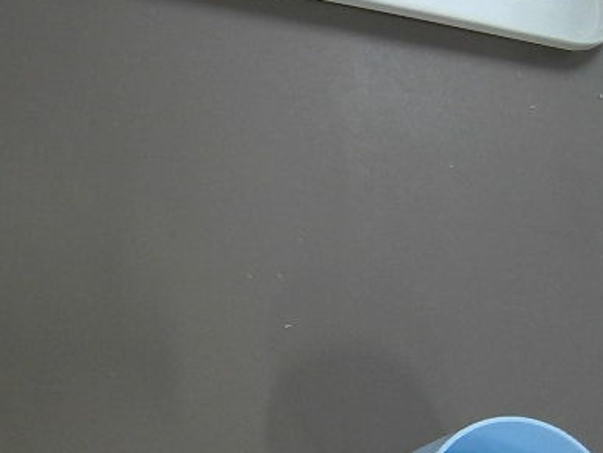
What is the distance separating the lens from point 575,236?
0.368 meters

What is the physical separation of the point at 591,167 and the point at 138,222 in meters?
0.233

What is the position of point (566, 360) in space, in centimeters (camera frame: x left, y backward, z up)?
(-12.5, -34.6, -6.3)

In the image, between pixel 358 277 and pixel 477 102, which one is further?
pixel 477 102

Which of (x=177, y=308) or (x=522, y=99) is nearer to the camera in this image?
(x=177, y=308)

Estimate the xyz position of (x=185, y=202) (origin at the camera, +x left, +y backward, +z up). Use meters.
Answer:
(0.053, -0.329, 0.011)

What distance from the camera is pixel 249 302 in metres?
0.321

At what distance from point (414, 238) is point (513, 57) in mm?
121

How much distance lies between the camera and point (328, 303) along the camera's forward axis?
12.95 inches

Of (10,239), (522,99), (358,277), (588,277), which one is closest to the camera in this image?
(10,239)

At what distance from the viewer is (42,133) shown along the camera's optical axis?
325 millimetres

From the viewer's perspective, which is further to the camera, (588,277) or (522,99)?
(522,99)

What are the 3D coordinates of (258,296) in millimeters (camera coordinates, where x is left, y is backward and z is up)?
(19, -323, -31)

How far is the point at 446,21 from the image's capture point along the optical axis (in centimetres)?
38.5

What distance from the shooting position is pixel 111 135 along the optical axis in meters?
0.332

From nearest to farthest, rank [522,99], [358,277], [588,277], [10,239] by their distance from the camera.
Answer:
[10,239] → [358,277] → [588,277] → [522,99]

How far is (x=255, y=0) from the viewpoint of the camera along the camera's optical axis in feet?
1.218

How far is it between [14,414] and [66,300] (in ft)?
0.165

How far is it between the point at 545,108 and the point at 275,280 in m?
0.176

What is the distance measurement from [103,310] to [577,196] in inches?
9.47

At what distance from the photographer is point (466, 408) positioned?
327mm

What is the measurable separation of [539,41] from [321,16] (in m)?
0.117

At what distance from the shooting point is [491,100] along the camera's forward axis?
1.257 ft
